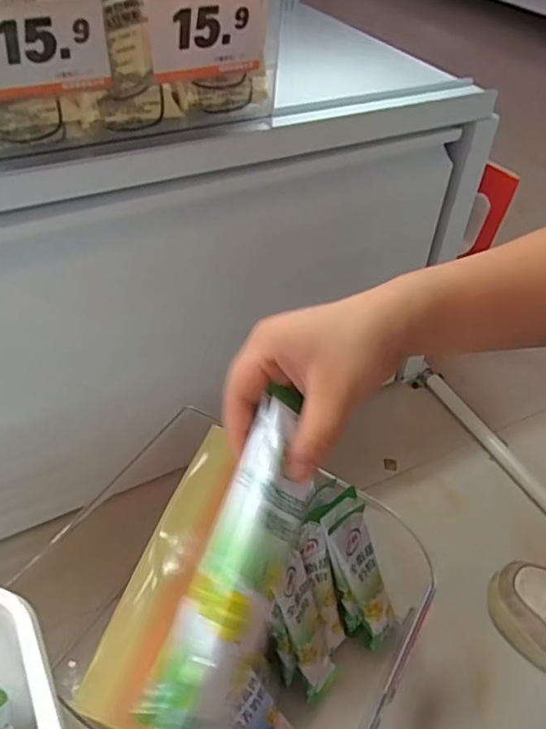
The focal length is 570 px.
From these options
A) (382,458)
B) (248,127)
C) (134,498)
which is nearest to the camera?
(248,127)

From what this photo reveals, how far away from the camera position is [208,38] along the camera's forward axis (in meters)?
0.387

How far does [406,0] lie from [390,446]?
7.391 ft

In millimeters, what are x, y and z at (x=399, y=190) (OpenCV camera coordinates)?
(126, -173, 567)

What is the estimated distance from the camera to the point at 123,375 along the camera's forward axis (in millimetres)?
542

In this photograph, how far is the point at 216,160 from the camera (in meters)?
0.457

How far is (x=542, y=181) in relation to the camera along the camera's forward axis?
1.277 metres

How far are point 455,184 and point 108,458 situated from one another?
461 millimetres

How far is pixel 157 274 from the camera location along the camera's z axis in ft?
1.603

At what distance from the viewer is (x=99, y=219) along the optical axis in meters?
0.439

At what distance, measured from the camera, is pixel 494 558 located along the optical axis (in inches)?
24.30

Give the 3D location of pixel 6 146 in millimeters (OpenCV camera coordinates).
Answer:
(-177, -145, 379)

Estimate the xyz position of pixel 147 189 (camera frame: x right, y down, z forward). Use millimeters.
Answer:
(-97, -136, 439)

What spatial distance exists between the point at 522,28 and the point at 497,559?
1.919 metres

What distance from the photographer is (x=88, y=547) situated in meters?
0.581

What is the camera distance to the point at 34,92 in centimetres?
36.7

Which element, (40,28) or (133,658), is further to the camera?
(133,658)

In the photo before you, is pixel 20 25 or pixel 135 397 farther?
pixel 135 397

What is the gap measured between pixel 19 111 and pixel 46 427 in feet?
0.934

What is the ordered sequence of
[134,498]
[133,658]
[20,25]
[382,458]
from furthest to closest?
[382,458]
[134,498]
[133,658]
[20,25]

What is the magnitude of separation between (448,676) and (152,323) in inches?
16.90

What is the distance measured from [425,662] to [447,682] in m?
0.024

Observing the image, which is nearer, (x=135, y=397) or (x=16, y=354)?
(x=16, y=354)
